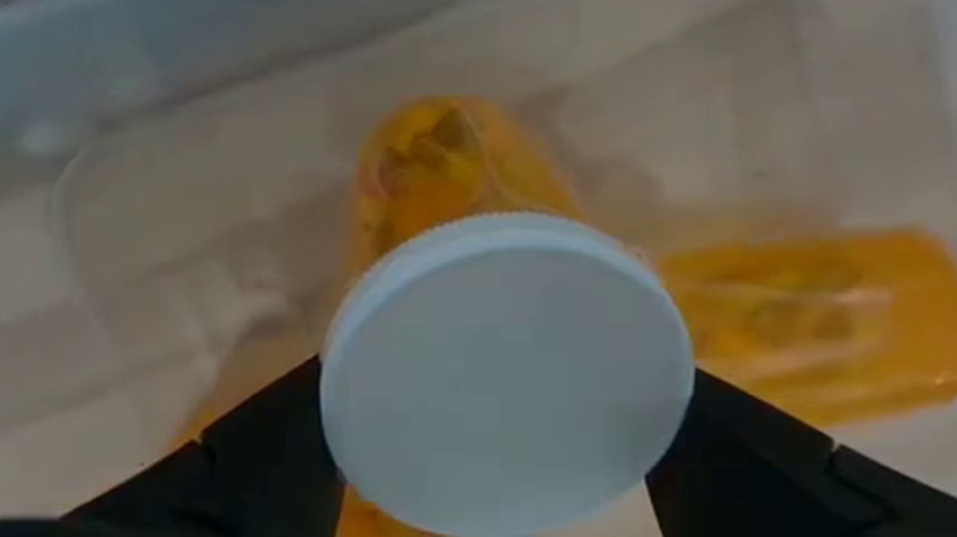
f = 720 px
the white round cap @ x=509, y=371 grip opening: 4.2 cm
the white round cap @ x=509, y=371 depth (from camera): 8.0 cm
